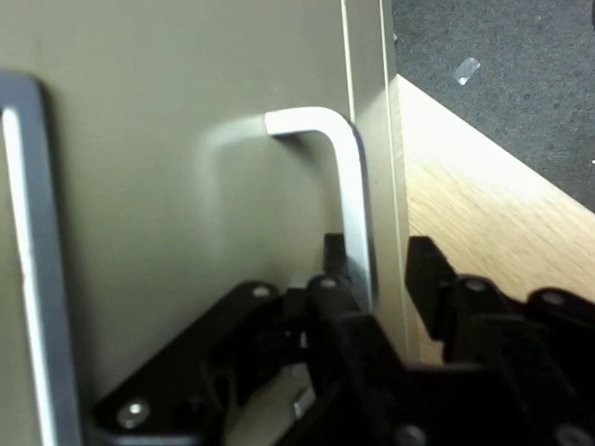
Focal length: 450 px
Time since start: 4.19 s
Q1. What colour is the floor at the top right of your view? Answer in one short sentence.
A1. The floor is dark grey.

Q2. Using depth, how far is the surface at <367, 320> from the silver handle at <342, 146>?
A2. roughly 8.0 centimetres

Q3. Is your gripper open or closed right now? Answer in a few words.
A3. It's open.

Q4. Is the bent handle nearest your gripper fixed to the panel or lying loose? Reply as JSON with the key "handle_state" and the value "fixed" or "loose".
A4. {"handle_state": "fixed"}

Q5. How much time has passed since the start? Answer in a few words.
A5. 4.19 s

